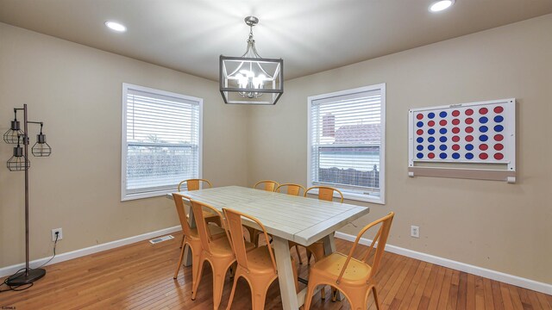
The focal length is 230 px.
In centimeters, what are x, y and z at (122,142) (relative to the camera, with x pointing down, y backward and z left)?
(-17, -323, 211)

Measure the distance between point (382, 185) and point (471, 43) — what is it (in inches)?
73.9

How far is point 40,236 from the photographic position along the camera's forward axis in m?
2.63

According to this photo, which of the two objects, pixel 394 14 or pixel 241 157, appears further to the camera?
pixel 241 157

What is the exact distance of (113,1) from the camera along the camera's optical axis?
2055 millimetres

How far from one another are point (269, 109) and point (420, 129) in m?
2.56

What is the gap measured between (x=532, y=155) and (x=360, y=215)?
185 cm

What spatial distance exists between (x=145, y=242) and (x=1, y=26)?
9.46 ft

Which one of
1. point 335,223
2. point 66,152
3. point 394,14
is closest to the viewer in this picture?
point 335,223

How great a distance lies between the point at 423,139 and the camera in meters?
2.85

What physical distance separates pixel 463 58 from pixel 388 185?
5.49ft

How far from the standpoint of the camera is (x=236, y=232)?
1.68 m

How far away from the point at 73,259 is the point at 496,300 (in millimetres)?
4439

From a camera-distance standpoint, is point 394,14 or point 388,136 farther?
point 388,136

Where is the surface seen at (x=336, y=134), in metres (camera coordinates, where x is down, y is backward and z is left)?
(-0.32, -3.69, -0.96)

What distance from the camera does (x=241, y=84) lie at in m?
2.12

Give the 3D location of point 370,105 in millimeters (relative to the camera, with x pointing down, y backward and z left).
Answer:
(-702, -3326, -1337)

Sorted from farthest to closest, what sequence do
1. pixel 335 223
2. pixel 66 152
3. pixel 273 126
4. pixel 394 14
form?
pixel 273 126 → pixel 66 152 → pixel 394 14 → pixel 335 223

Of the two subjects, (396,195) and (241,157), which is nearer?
(396,195)

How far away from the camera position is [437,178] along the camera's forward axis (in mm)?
2771

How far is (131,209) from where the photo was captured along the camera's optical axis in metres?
3.33

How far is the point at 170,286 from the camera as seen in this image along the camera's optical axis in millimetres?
2283

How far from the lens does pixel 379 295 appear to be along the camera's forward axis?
7.11 ft
